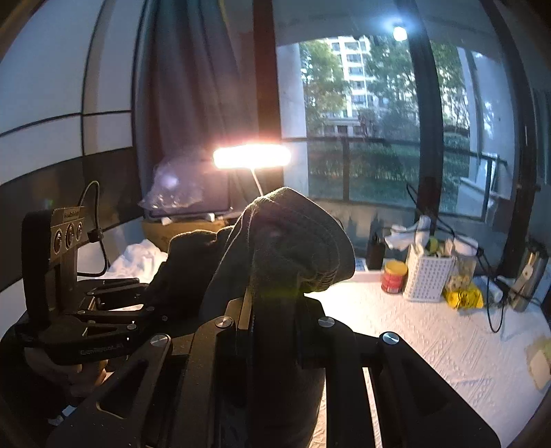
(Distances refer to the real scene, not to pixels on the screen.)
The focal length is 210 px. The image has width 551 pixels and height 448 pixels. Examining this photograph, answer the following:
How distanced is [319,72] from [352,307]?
1.976 feet

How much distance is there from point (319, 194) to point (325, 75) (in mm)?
349

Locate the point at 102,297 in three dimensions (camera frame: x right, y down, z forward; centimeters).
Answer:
(-15.6, 6.6, 13.9)

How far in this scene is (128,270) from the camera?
447 mm

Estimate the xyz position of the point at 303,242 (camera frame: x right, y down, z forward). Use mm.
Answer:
(15, 8, 101)

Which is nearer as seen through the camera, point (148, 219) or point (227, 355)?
point (227, 355)

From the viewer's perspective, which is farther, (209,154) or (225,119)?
(209,154)

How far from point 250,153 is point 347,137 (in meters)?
0.276

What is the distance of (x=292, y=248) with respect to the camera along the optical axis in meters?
0.101

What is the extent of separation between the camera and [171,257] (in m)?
0.152

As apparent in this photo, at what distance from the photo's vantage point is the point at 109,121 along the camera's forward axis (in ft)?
1.446

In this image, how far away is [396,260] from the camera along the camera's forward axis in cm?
46.2

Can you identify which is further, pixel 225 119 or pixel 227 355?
pixel 225 119

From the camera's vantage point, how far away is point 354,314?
1.236 ft

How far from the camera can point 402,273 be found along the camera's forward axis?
1.291 ft

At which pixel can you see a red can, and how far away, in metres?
(394, 277), 0.402 metres

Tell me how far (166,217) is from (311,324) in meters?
0.541

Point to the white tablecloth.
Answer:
(430, 344)

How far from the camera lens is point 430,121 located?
15.04 inches
